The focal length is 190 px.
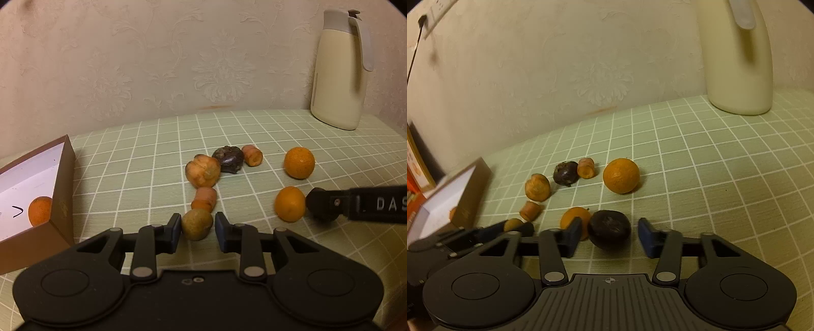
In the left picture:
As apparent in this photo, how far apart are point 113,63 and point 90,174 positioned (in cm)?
23.5

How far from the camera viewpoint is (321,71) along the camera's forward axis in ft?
0.976

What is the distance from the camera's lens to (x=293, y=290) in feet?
0.152

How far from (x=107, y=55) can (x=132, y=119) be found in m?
0.160

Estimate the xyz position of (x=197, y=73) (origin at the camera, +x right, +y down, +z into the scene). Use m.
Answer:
(-0.006, -0.203, 0.355)

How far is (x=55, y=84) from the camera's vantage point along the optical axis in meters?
0.300

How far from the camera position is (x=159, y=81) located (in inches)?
13.91

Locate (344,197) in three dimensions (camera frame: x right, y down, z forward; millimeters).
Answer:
(103, 18, 105)

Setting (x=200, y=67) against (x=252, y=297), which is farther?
(x=200, y=67)

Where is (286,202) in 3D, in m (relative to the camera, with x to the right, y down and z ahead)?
(0.076, 0.027, 0.151)

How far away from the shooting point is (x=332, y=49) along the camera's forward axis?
0.802 ft

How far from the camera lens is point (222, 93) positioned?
0.386 meters

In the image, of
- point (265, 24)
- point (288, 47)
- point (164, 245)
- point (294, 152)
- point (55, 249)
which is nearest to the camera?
point (164, 245)

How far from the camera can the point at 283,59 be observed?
346 millimetres

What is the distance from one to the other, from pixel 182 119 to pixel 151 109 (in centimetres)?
8.1

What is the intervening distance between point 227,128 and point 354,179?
0.224 meters

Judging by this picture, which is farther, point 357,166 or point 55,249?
point 357,166

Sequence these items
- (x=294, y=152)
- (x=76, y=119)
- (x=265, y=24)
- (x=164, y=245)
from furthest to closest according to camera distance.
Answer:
1. (x=76, y=119)
2. (x=265, y=24)
3. (x=294, y=152)
4. (x=164, y=245)

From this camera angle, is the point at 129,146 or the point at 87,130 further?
the point at 87,130

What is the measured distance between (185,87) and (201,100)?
47 mm

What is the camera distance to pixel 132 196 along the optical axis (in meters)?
0.204

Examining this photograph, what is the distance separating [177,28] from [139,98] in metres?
0.170

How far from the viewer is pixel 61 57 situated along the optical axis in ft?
0.885
